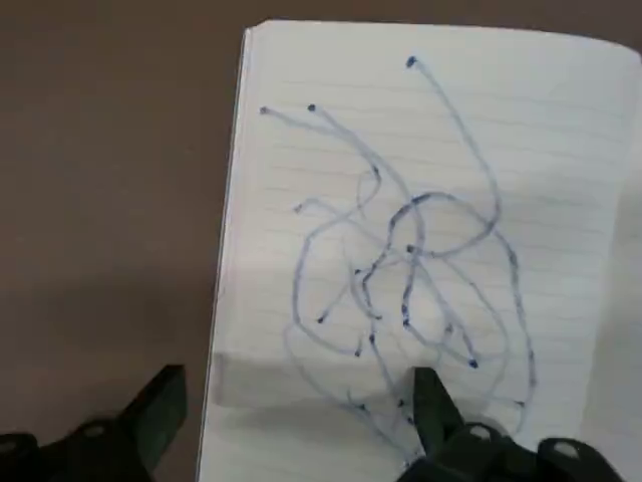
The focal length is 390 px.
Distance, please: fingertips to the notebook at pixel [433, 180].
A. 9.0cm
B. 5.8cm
A.
